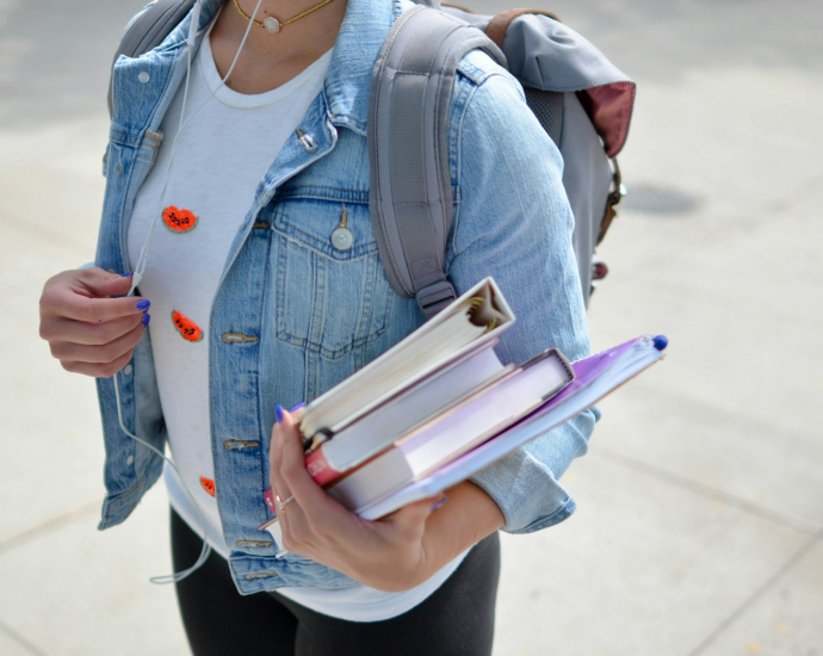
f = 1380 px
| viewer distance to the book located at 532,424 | 1.1 metres. |
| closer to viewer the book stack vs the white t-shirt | The book stack. |
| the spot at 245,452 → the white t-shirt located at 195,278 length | 0.2 metres. |
